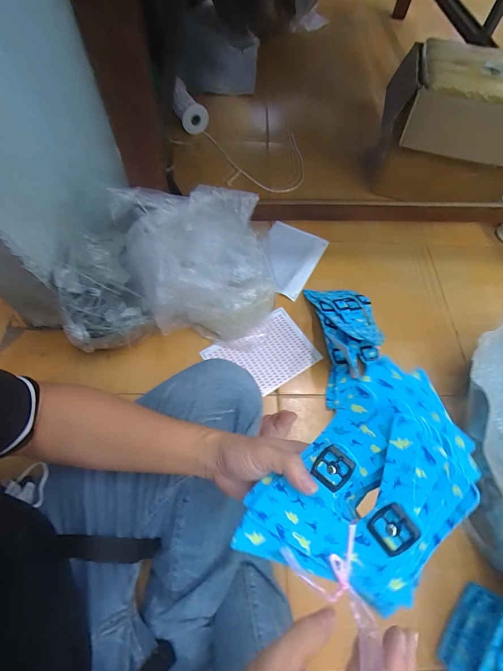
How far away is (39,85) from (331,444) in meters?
0.634

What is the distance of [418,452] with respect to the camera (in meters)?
0.257

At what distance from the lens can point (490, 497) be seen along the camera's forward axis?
50.3cm

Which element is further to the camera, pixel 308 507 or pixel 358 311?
pixel 358 311

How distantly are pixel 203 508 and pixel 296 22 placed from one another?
65.25 inches

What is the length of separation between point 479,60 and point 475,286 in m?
0.483

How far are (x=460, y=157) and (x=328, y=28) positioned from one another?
1050 millimetres

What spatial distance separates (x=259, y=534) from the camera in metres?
0.272

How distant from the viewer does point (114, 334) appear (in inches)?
22.53

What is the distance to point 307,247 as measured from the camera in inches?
30.85

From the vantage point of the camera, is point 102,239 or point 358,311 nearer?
point 102,239

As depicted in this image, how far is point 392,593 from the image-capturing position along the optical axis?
0.780 feet

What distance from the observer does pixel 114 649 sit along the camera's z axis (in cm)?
33.6

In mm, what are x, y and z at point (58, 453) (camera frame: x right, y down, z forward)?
(-199, 122, 329)

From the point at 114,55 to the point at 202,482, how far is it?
1.747 feet

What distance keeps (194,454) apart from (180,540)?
0.158 metres

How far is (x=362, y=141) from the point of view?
3.991 ft

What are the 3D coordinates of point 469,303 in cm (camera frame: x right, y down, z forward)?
(50.9, -7.5, 74.2)

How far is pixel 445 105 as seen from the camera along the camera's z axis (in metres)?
0.679

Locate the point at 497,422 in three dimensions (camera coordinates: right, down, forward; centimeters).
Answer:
(34.8, 12.3, 45.0)

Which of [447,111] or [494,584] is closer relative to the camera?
[494,584]

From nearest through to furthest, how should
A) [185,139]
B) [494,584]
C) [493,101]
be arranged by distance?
[494,584] < [493,101] < [185,139]

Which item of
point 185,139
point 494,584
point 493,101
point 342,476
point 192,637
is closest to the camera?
point 342,476
